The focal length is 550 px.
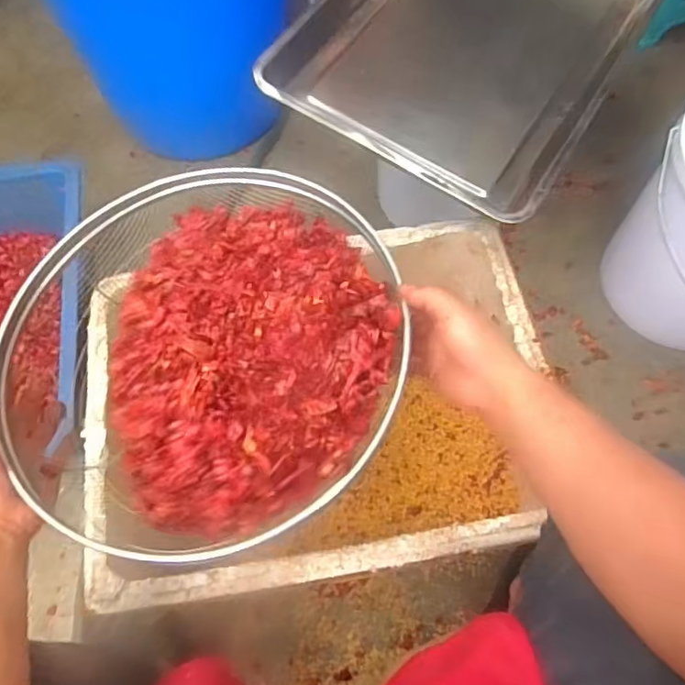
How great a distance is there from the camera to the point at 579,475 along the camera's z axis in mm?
382

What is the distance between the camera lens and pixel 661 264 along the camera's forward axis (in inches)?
34.42

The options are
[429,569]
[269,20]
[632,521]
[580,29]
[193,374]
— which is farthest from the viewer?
[269,20]

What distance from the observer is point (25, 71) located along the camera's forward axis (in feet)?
4.218

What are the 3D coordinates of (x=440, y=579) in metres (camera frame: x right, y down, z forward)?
(0.153, 0.374, 0.880)

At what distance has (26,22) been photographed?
1.352 m

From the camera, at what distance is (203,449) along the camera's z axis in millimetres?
488

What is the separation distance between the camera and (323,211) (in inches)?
22.84

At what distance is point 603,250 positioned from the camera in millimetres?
1062

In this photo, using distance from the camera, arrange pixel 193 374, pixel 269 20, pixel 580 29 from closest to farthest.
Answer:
1. pixel 193 374
2. pixel 580 29
3. pixel 269 20

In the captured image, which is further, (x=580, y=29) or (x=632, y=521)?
(x=580, y=29)

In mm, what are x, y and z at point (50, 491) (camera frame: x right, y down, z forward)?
(-271, 138, 501)

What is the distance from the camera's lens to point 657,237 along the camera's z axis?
860mm

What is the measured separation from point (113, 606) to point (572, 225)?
3.292 feet

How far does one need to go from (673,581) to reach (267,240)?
443 millimetres

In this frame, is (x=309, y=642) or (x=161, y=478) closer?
(x=161, y=478)

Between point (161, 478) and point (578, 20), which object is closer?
point (161, 478)

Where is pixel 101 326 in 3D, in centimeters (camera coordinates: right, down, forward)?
(-33.3, -2.2, 74.0)

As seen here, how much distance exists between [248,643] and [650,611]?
2.149 ft

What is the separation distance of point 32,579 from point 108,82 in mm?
894

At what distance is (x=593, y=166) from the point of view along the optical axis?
1.228 meters

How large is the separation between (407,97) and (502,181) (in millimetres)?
182

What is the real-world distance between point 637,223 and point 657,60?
64.8 cm
